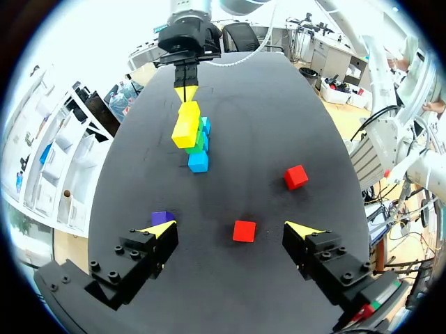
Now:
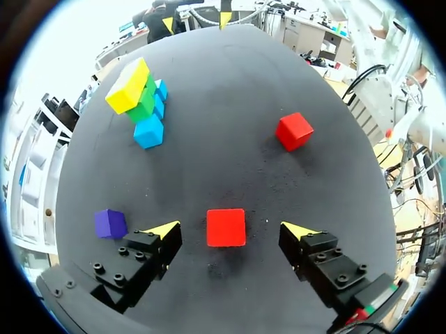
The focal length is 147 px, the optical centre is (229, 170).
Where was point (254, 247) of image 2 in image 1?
[257, 246]
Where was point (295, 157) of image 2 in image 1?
[293, 194]
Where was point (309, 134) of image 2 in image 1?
[304, 181]
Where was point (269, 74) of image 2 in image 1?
[289, 121]
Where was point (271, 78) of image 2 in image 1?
[290, 126]
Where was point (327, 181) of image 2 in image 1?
[312, 213]
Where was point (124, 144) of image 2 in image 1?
[175, 164]
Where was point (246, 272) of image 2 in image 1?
[250, 260]
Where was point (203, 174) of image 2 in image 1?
[234, 197]
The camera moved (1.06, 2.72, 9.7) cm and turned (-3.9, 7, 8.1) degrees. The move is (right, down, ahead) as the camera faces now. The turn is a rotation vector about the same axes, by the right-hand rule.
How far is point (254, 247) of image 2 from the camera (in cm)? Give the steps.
Match in image 1: (257, 246)
Lens distortion: too large to triangulate
Estimated depth ≈ 12.6 cm
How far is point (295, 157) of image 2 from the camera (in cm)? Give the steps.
Match in image 1: (293, 194)
Lens distortion: too large to triangulate
Estimated depth ≈ 16.1 cm
